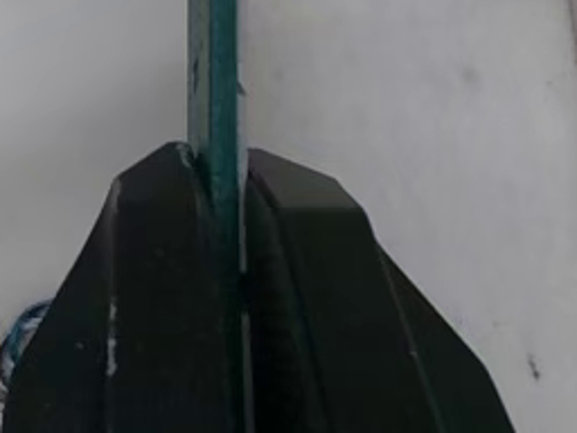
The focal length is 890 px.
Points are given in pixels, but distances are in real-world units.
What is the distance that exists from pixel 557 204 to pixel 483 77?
0.019 metres

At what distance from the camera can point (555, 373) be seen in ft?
0.380

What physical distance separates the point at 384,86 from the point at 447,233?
0.020m

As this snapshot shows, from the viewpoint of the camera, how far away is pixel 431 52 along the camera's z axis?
11.9 centimetres

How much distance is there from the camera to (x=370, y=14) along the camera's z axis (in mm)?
118

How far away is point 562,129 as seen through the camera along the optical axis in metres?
0.122

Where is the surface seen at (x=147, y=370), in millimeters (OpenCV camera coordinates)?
(-10, 11, 64)

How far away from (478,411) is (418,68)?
0.192 ft

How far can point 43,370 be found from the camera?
7.0 cm

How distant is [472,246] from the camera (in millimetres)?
116

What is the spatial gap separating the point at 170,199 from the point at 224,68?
0.060ft

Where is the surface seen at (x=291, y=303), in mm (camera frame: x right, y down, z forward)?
(0, 7, 72)

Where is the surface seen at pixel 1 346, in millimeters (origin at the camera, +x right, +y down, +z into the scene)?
(-67, 30, 203)

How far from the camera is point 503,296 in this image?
11.6cm

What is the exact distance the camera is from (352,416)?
65mm

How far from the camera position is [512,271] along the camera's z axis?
11.7 centimetres

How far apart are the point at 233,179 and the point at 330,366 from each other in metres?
0.028
